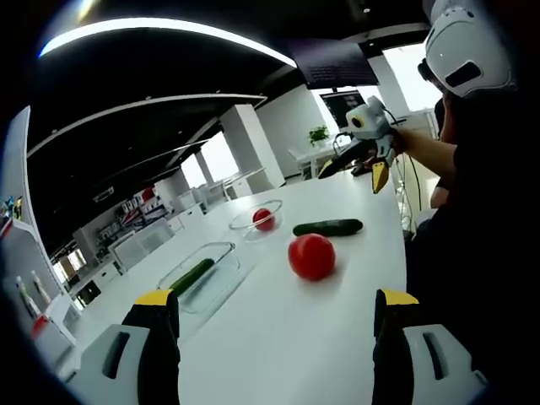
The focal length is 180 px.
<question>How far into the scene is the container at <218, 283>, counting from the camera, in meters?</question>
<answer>It's 0.353 m away.</answer>
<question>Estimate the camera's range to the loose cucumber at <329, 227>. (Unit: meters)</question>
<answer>0.347 m, roughly.</answer>
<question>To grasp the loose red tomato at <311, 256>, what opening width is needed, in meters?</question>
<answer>Around 0.070 m across.</answer>
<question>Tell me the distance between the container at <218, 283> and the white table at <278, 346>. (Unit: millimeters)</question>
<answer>About 227 mm, straight-line.</answer>
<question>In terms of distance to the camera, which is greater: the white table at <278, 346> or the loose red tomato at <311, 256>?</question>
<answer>The loose red tomato is the more distant one.</answer>
